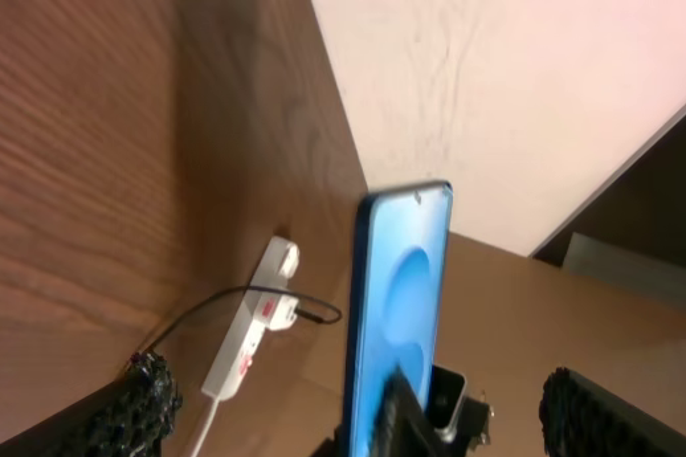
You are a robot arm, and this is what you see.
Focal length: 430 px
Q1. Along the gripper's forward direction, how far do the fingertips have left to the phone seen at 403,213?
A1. about 8.9 cm

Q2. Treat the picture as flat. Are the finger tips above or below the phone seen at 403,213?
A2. below

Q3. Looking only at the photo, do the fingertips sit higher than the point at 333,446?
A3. yes

